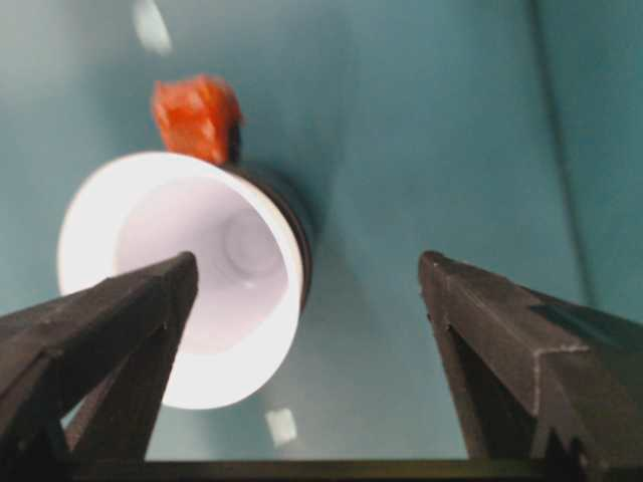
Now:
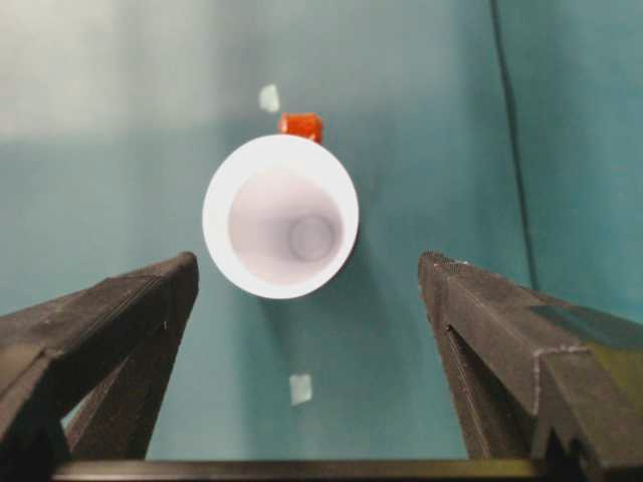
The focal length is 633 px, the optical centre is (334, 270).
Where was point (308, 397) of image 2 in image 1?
[293, 433]
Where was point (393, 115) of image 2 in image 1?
[344, 23]
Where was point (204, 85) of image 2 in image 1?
[49, 25]
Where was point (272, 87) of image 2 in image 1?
[154, 12]
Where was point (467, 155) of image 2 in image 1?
[465, 67]
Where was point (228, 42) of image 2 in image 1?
out of view
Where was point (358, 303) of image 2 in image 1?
[336, 309]
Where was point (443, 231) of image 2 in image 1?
[441, 190]
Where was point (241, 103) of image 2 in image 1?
[112, 45]
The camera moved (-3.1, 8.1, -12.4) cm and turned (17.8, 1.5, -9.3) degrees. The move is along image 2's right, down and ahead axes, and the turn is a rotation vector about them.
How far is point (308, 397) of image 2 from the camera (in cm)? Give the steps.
Same point in image 1: (293, 433)
Lens distortion: small
Corrected for the turn = (293, 433) rotated by (-17.8, -1.5, 9.3) degrees = (222, 657)
Shift in y = 657 − 397 = 260 px
Pixels from centre = 657 − 270 = 387 px
Depth = (focal length × move down − pixels from centre × move ahead) ÷ shift = (633 × 8.1 − 387 × (-12.4)) ÷ 260 = (5127.3 − (-4798.8)) ÷ 260 = 9926.1 ÷ 260 = 38.2 cm
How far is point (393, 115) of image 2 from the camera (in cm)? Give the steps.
Same point in image 1: (344, 23)
Lens distortion: small
Corrected for the turn = (344, 23) rotated by (-17.8, -1.5, 9.3) degrees = (349, 234)
Shift in y = 234 − 115 = 119 px
Pixels from centre = 234 − 270 = -36 px
Depth = (focal length × move down − pixels from centre × move ahead) ÷ shift = (633 × 8.1 − (-36) × (-12.4)) ÷ 119 = (5127.3 − 446.4) ÷ 119 = 4680.9 ÷ 119 = 39.3 cm
